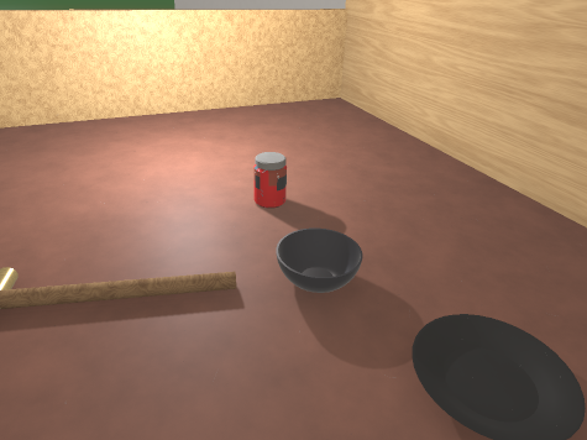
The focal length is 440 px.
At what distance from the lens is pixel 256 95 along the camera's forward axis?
4.724 feet

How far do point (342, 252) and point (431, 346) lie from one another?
0.654ft

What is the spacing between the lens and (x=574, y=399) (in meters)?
0.493

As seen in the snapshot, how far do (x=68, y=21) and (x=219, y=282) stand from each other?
2.997 feet

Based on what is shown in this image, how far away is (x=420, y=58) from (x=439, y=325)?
82.8 cm

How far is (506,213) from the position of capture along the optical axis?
886 millimetres

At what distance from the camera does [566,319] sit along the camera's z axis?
62.9cm

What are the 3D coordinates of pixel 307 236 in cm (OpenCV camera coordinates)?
(2.2, 2.6, 70.9)

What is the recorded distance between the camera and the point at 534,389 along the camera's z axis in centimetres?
52.0

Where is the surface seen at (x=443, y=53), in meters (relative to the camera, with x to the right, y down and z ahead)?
(0.373, -0.416, 1.090)

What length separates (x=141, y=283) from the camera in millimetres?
619

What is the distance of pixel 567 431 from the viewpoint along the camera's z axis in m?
0.457

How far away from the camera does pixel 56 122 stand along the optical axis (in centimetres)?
123.1

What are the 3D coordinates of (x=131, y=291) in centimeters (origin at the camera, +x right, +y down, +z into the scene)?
(-22.3, 9.7, 61.4)

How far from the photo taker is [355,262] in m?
0.669

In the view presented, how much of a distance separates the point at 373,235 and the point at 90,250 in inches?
18.87

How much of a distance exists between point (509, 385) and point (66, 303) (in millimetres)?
571
